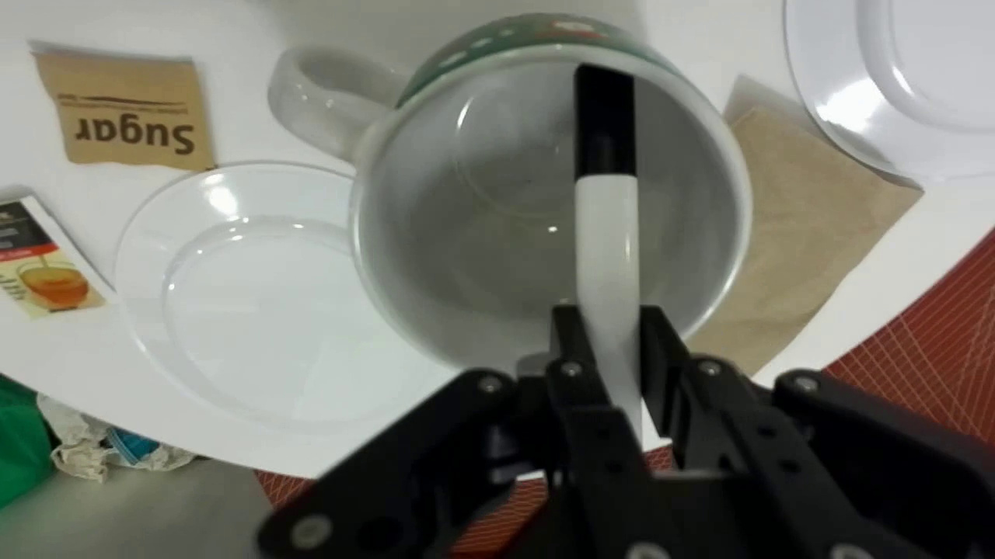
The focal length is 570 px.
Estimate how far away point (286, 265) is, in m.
0.27
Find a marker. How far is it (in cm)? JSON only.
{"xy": [606, 234], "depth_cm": 15.6}
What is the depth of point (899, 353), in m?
0.67
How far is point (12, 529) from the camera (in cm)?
118.1
